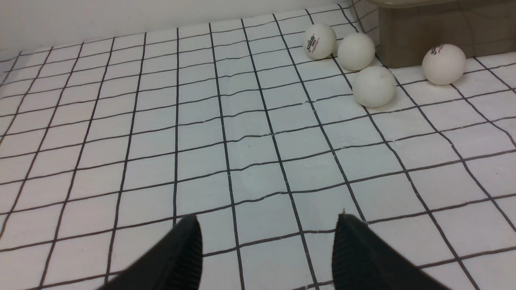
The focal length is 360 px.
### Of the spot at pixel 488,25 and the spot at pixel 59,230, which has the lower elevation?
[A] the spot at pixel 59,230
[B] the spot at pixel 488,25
[A]

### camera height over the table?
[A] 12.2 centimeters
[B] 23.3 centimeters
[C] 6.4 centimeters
[B]

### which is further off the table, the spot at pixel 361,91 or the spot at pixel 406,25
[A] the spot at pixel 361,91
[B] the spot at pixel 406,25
[B]

